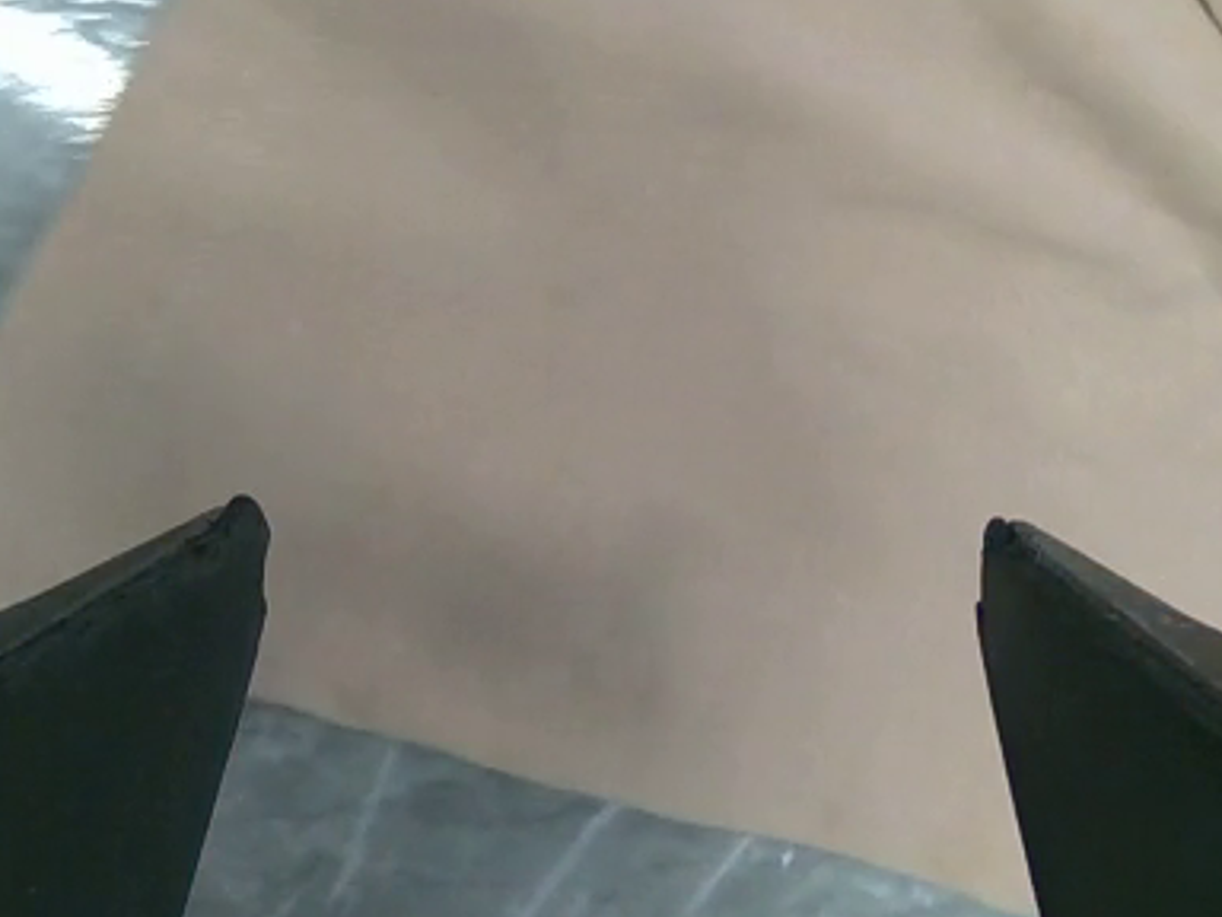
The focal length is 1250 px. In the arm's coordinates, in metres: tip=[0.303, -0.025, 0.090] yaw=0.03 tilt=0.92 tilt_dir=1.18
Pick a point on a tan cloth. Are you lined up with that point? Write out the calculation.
Tan cloth: at (774, 100)
Spot straight below the gripper: (426, 465)
Error right in the image ~ 0.068 m
Error up in the image ~ 0.069 m
Image right, in the arm's axes = (cos(yaw), sin(yaw)) = (cos(0.03), sin(0.03)) = (1.000, 0.030)
Image up, in the arm's axes = (-sin(yaw), cos(yaw)) = (-0.030, 1.000)
Move = error right * image right + error up * image up = 0.068 * (1.000, 0.030) + 0.069 * (-0.030, 1.000) = (0.066, 0.071) m
Target = tip + move = (0.303, -0.025) + (0.066, 0.071) = (0.369, 0.046) m
Distance to move = sqrt(0.066**2 + 0.071**2) = 0.097 m
Lined up (within 0.02 m)? 0.097 >= 0.02, so no
